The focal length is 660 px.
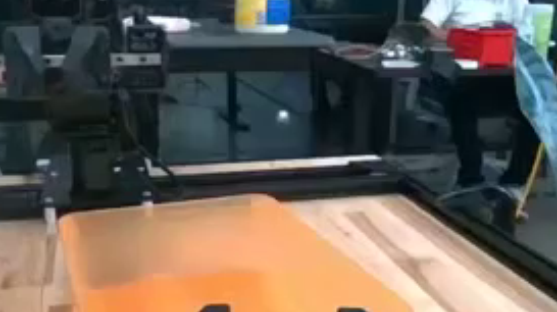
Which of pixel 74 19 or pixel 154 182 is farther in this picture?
pixel 154 182

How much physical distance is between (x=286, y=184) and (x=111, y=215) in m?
0.321

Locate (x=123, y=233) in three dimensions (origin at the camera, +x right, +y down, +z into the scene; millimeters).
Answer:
(-130, 65, 539)

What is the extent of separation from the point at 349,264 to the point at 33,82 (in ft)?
0.936

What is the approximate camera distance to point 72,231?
512mm

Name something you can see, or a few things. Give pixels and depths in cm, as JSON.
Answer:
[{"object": "table", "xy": [247, 49], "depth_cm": 124.5}]

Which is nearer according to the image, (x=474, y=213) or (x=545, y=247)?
(x=545, y=247)

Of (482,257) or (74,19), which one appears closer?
(74,19)

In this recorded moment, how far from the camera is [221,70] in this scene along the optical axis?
1245mm

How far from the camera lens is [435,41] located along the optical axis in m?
2.857

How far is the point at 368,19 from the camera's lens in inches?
141.95

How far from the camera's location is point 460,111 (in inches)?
119.28

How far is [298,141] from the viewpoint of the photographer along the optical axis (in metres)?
3.516

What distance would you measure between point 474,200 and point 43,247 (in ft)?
1.535

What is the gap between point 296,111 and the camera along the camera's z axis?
3522mm

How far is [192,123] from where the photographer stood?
11.360 ft

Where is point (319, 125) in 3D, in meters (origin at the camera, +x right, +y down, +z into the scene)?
(0.206, -0.153, 3.523)

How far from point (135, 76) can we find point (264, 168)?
34.6 centimetres
